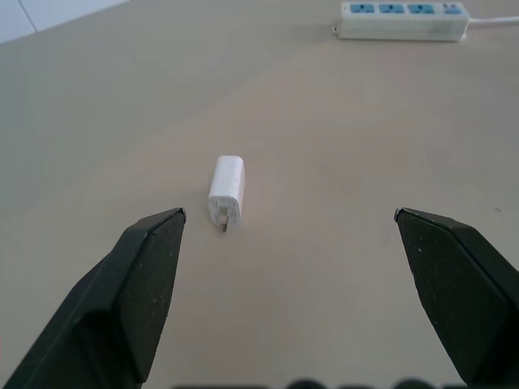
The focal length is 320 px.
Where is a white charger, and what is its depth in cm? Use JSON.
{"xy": [228, 186], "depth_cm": 22.3}
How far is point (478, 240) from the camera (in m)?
0.072
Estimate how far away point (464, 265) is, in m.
0.068
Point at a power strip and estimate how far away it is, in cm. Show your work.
Pixel: (365, 20)
Edge pixels: (341, 21), (469, 22)
Span in the image = sqrt((469 - 341)^2 + (22 - 21)^2) = 128 px
True span ≈ 16.5 cm
Depth = focal length * true span / span in the image = 320 * 16.5 / 128 = 41.2 cm
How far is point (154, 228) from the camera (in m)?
0.078
